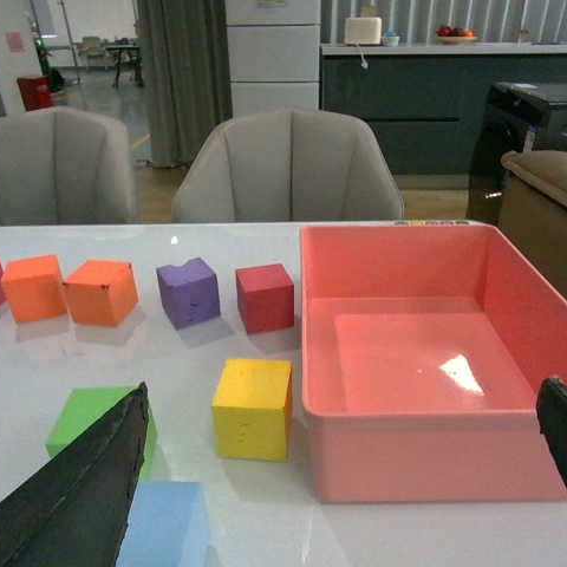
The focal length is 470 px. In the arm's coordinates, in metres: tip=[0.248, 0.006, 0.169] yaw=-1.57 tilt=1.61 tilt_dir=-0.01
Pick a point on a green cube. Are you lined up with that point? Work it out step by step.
Green cube: pixel (86, 408)
Where the gripper would land if lowered vertically: below the picture
Error right in the picture ≈ -0.172 m
Error up in the picture ≈ 0.210 m
Picture right, in the arm's axes = (cos(yaw), sin(yaw)) = (cos(-1.57), sin(-1.57)) = (0.001, -1.000)
Picture up, in the arm's axes = (-sin(yaw), cos(yaw)) = (1.000, 0.001)
Move = error right × picture right + error up × picture up = -0.172 × (0.001, -1.000) + 0.210 × (1.000, 0.001) = (0.210, 0.172) m
Goal = tip + move = (0.248, 0.006) + (0.210, 0.172) = (0.458, 0.178) m
Distance to move = √(0.210² + 0.172²) = 0.271 m
Lined up (within 0.02 m)? 0.271 ≥ 0.02, so no
